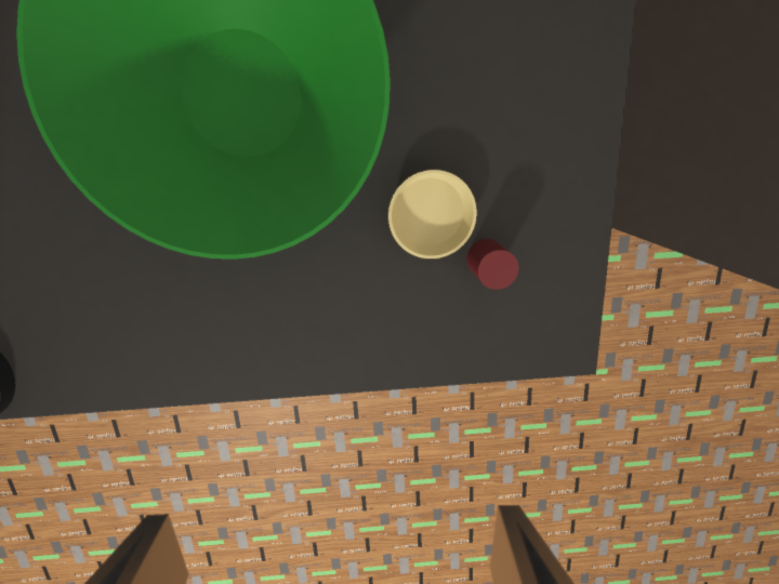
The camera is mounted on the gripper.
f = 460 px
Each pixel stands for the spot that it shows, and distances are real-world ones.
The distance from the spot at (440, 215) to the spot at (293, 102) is 0.137 m.
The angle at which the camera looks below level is 71°.
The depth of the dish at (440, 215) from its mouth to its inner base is 0.015 m.
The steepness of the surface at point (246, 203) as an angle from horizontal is 51°.
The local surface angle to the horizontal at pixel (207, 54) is 0°.
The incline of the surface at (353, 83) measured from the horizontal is 52°.
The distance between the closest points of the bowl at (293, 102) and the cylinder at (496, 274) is 0.111 m.
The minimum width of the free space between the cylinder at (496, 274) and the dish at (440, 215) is 0.012 m.
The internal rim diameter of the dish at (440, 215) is 0.062 m.
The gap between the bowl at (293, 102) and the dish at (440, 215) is 0.054 m.
